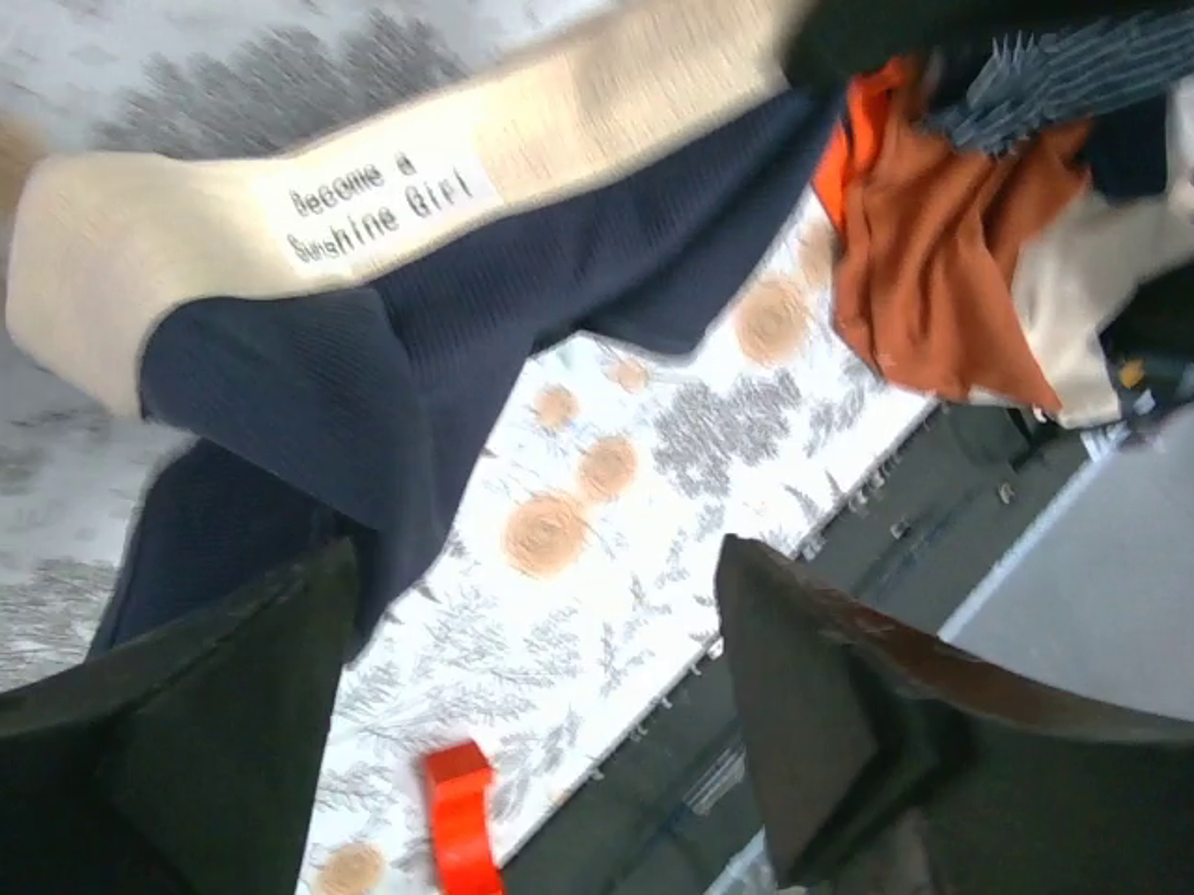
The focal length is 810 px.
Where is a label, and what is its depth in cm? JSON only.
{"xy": [387, 200], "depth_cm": 20.2}
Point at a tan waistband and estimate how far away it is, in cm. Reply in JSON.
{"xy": [308, 232], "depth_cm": 19.3}
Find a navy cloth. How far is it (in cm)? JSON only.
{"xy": [336, 390], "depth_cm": 16.2}
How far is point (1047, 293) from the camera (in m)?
0.420
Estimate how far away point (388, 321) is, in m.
0.188
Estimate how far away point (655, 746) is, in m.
0.413
